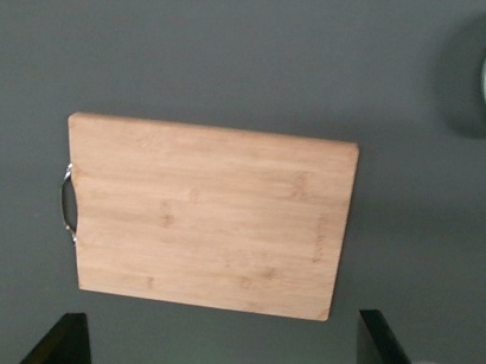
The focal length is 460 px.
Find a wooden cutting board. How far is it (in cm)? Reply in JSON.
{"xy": [209, 216], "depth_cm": 55.1}
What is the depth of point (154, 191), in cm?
54.6
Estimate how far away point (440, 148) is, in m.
0.512
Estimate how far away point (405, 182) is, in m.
0.529
